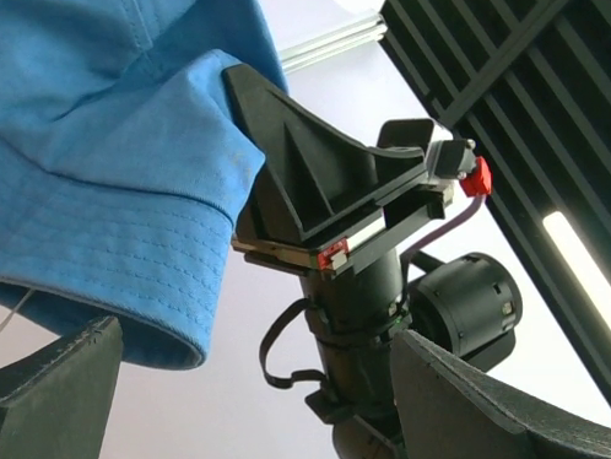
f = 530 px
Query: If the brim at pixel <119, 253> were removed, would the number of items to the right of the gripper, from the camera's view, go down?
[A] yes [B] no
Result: B
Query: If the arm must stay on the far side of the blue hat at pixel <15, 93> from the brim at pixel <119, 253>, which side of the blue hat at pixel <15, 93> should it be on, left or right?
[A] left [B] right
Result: A
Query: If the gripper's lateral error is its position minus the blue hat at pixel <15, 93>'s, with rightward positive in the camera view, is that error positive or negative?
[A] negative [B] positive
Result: B
